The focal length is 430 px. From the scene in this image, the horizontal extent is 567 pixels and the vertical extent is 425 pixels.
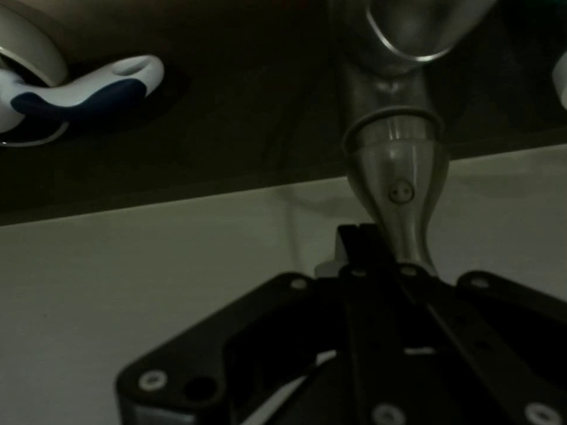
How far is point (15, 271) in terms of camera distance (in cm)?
36.3

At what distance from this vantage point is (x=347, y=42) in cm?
20.4

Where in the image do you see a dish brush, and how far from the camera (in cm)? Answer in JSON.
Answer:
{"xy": [74, 94], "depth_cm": 30.4}

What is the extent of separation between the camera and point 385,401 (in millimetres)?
72

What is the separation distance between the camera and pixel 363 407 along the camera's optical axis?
71 millimetres

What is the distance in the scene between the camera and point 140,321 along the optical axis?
32.3cm

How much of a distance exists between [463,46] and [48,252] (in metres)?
0.37

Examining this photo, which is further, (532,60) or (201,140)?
(201,140)

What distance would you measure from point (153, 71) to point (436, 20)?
25.5 cm

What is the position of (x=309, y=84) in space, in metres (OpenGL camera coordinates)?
(0.021, 0.103, -0.349)

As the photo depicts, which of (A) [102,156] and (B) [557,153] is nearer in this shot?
(B) [557,153]

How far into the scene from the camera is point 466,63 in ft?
1.04

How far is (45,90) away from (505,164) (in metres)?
0.33

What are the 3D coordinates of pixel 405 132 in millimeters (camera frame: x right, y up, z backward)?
(55, 36, -196)

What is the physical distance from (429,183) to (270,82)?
0.675 feet

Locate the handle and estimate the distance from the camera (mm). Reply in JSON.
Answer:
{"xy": [406, 177], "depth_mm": 189}

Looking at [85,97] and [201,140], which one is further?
[201,140]

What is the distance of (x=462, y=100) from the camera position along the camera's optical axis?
31.4 centimetres

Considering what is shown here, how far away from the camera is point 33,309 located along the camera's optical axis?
0.35 meters
